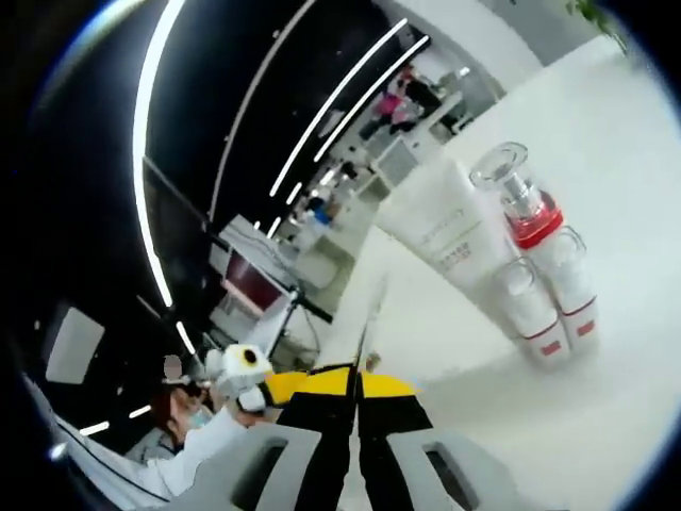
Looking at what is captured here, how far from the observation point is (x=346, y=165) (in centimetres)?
433.3

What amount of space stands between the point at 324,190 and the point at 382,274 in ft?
14.357

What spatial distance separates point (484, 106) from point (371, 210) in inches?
67.31

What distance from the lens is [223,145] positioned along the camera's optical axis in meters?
2.450

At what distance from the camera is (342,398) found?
0.252 feet

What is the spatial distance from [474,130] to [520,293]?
84.6cm

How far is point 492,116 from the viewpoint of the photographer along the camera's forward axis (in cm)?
57.3

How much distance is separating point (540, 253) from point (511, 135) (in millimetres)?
535

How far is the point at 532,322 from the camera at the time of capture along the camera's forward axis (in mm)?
95

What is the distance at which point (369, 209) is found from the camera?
2592mm

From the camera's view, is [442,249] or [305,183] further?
[305,183]

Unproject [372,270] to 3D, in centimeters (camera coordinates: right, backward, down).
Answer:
(5.3, -64.0, 1.5)

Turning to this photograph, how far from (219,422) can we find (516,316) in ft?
1.177

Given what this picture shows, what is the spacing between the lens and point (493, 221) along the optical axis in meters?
0.106

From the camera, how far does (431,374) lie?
0.246m

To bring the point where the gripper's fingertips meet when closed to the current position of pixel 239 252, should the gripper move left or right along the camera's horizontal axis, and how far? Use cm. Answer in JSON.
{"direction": "left", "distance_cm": 35.4}

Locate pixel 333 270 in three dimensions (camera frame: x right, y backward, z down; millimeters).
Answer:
(-350, -3797, 86)

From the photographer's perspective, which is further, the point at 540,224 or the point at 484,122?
the point at 484,122

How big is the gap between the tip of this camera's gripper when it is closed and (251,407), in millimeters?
144

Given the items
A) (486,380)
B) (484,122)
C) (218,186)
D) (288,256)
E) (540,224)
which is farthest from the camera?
(288,256)

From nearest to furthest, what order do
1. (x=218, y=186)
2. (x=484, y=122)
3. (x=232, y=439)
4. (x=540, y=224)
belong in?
(x=540, y=224) < (x=232, y=439) < (x=484, y=122) < (x=218, y=186)

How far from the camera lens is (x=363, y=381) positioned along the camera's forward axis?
3.63 inches

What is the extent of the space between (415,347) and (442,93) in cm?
398.2

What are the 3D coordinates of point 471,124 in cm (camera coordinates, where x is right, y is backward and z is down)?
(48.6, -70.5, -58.7)

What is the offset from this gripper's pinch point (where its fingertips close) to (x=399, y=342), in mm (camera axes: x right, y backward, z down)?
(61, -217, 68)

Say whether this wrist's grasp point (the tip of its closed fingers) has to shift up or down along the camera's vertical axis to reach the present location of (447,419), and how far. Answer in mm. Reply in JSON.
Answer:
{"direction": "down", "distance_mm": 106}

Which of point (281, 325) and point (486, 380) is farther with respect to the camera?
point (281, 325)
